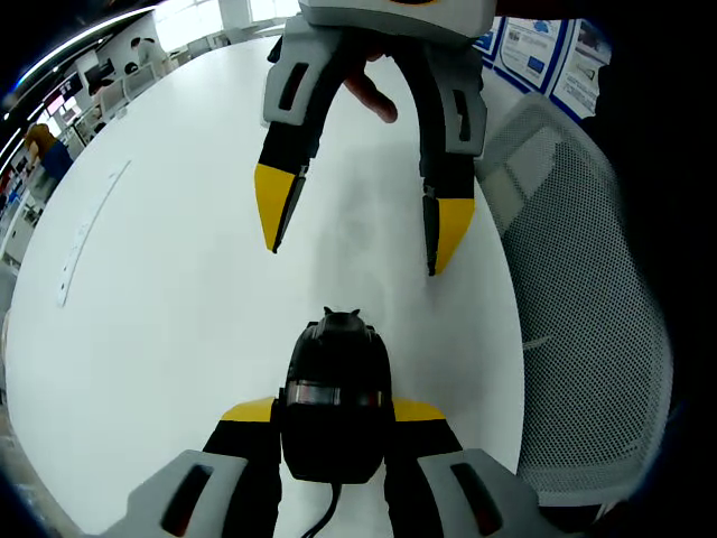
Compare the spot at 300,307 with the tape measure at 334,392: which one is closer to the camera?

The tape measure at 334,392.

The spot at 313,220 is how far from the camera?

21.3 centimetres.

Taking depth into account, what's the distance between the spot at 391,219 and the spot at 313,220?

7.4 centimetres.

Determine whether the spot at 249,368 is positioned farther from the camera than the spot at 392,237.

No.

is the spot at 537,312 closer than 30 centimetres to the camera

Yes.

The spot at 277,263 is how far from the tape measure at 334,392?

13.5 centimetres.

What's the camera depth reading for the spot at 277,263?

19.4 centimetres.

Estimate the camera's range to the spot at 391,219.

21.7 centimetres.

